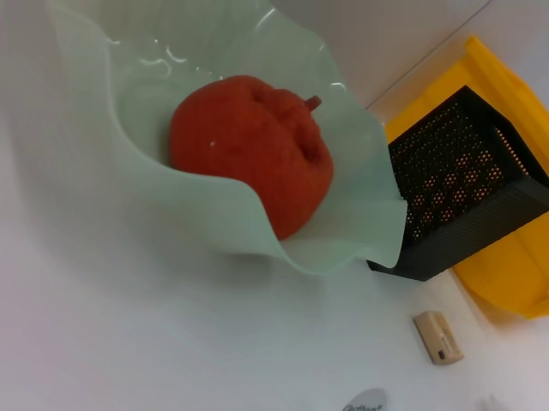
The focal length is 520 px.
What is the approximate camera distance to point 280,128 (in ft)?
0.771

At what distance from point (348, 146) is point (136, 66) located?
0.442ft

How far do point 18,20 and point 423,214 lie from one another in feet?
0.798

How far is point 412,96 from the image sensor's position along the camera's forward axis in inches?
20.49

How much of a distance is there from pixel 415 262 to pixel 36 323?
0.249 m

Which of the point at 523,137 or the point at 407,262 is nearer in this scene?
the point at 407,262

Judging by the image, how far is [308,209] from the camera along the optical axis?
252mm

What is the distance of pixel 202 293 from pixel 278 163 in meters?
0.066

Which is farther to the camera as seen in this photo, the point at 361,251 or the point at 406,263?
the point at 406,263

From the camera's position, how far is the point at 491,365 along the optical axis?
38.3 centimetres

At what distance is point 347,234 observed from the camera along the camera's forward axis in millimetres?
266

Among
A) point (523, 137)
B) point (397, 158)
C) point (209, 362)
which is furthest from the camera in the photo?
point (523, 137)

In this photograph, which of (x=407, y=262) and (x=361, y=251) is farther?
(x=407, y=262)

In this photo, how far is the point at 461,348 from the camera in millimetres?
365

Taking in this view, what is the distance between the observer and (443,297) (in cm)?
39.4

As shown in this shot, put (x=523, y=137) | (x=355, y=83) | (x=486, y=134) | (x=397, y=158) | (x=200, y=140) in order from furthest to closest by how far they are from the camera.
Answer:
(x=355, y=83), (x=523, y=137), (x=397, y=158), (x=486, y=134), (x=200, y=140)

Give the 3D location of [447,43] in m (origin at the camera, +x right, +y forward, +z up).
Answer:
(0.160, 0.474, 0.149)

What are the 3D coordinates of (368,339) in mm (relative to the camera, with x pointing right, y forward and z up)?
(55, 292, -73)

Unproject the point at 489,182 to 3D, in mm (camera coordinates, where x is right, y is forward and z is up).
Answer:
(125, 298, 14)

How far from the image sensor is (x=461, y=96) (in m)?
0.321

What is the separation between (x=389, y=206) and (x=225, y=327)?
0.372ft

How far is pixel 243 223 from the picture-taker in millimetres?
184

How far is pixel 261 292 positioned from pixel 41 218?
4.16 inches
